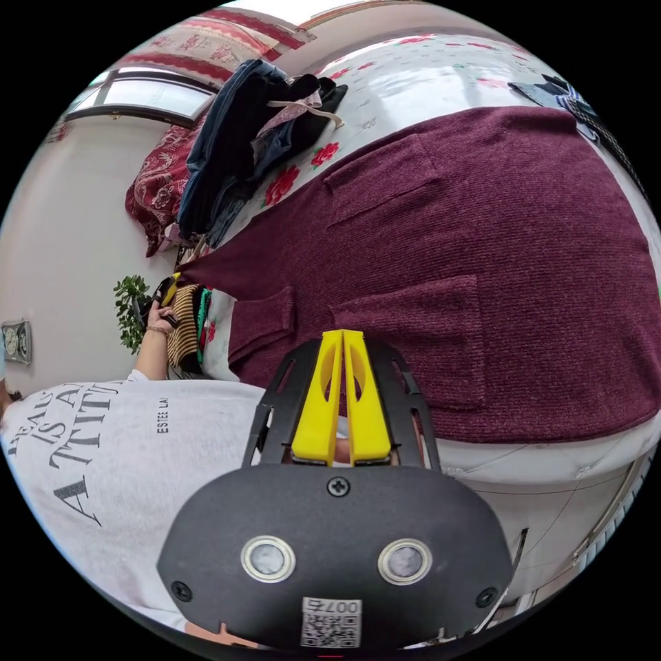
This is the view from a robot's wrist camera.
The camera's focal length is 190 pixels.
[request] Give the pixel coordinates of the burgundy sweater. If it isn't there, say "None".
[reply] column 482, row 242
